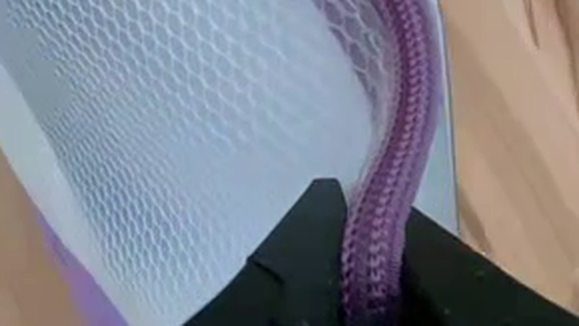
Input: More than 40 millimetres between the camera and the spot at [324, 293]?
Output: Yes
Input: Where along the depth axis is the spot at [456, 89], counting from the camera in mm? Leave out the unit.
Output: 340
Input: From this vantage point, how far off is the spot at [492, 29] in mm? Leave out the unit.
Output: 353
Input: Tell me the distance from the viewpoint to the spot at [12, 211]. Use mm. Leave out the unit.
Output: 269
